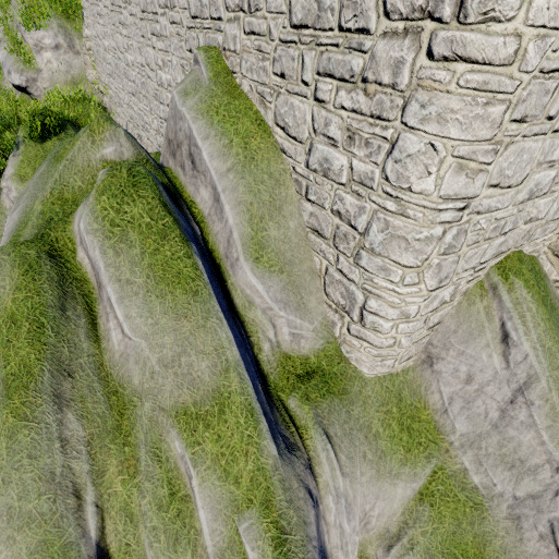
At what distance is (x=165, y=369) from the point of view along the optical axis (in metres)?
4.04

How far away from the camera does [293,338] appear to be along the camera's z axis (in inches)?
220

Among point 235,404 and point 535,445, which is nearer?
point 235,404

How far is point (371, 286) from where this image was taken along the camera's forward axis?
4.74 metres

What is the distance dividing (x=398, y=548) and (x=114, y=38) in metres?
16.1

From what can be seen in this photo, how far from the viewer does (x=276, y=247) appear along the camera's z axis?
540cm

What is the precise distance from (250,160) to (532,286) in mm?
4650

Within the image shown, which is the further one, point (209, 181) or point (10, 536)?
point (209, 181)

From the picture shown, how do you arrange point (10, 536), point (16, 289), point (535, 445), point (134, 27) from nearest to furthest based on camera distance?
point (10, 536) → point (16, 289) → point (535, 445) → point (134, 27)

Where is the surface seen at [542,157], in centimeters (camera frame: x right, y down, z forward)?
(309, -145, 419)

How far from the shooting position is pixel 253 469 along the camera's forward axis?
3896 millimetres

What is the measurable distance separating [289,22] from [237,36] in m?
1.51

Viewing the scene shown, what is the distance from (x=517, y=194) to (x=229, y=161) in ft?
13.0

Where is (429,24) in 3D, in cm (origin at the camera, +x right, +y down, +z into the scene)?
(132, -226, 307)

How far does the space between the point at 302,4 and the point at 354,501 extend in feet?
21.9

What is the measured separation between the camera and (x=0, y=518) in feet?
11.1

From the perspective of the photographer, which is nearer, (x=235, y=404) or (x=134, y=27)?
(x=235, y=404)

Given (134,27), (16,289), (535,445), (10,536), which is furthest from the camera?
(134,27)

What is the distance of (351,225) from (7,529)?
16.2 feet

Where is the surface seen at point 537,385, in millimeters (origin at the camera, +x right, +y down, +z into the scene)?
(3586, 1465, 5041)

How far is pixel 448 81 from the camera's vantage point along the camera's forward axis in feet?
10.4

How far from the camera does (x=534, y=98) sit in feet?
11.0

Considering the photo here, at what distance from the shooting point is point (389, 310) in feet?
15.6
